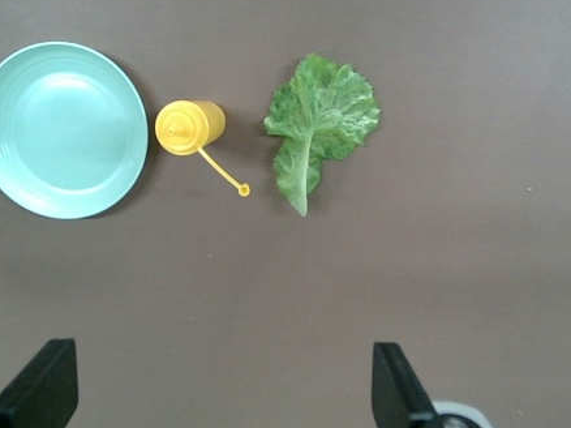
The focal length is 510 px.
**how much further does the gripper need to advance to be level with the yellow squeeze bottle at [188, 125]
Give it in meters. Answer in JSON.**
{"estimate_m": 0.277}

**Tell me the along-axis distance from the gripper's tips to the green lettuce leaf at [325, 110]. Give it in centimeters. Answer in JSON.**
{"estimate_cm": 40.1}

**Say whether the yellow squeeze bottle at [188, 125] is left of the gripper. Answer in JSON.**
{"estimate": true}

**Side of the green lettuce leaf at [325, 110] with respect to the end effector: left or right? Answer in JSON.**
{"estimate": "right"}

